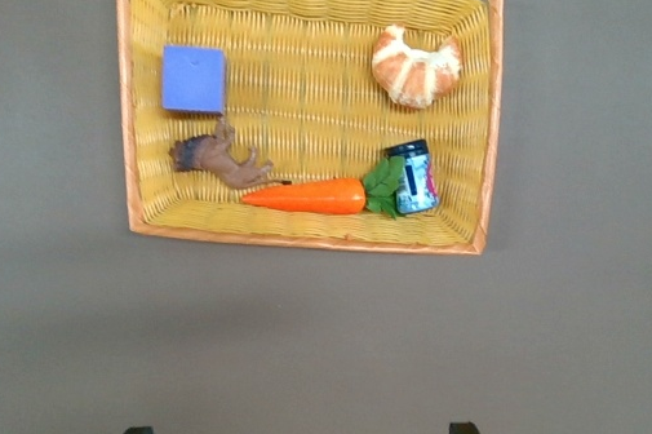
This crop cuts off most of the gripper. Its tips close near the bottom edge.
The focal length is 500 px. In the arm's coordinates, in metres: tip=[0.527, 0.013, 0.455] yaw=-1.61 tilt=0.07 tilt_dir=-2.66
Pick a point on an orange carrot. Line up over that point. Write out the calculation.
Orange carrot: at (329, 195)
Where the gripper would land: (312, 241)
Error right in the picture: about 0.021 m
Error up in the picture: about 0.049 m
Picture right, in the arm's axes = (cos(yaw), sin(yaw)) = (cos(-1.61), sin(-1.61)) = (-0.039, -0.999)
Picture up, in the arm's axes = (-sin(yaw), cos(yaw)) = (0.999, -0.039)
Move = error right * picture right + error up * picture up = 0.021 * (-0.039, -0.999) + 0.049 * (0.999, -0.039) = (0.048, -0.023) m
New position = tip + move = (0.527, 0.013) + (0.048, -0.023) = (0.575, -0.010) m
Distance to move = sqrt(0.048^2 + (-0.023)^2) = 0.053 m
Already lined up (within 0.02 m)? 0.053 >= 0.02, so no
